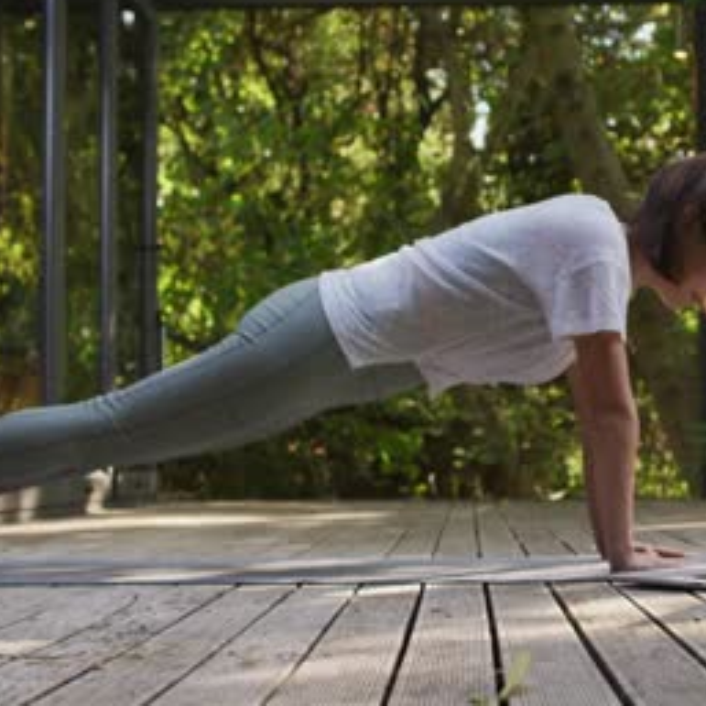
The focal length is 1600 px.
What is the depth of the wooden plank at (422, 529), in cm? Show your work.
Endpoints: (387, 556), (450, 506)
Real size ~ 20.9 cm
Apparent size = sqrt((450 - 387)**2 + (556 - 506)**2) = 80 px
Depth = focal length * real size / apparent size = 1600 * 20.9 / 80 = 418.0 cm
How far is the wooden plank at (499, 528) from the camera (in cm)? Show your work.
Endpoints: (495, 503), (495, 557)
Real size ~ 13.4 cm
Apparent size = 557 - 503 = 54 px
Depth = focal length * real size / apparent size = 1600 * 13.4 / 54 = 397.0 cm
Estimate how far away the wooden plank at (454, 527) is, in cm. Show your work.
Endpoints: (456, 503), (456, 557)
Real size ~ 13.6 cm
Apparent size = 557 - 503 = 54 px
Depth = focal length * real size / apparent size = 1600 * 13.6 / 54 = 403.0 cm
